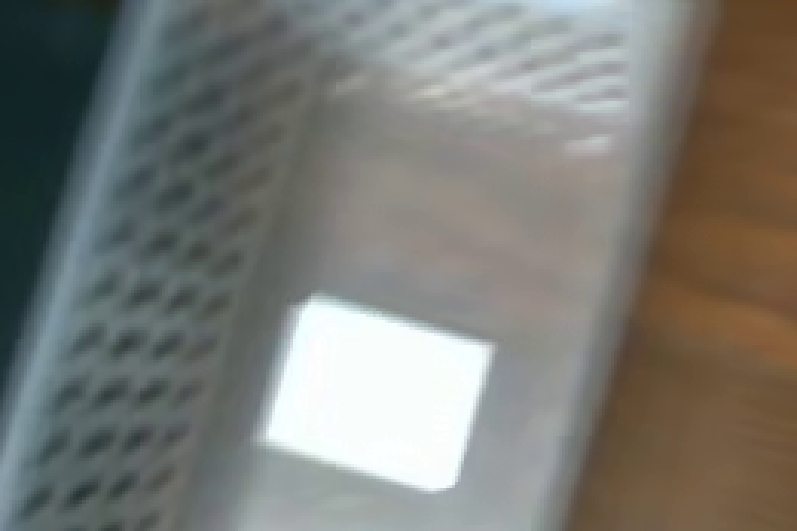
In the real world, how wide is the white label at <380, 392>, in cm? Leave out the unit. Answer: 6.2
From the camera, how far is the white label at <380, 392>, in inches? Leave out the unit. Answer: 11.8
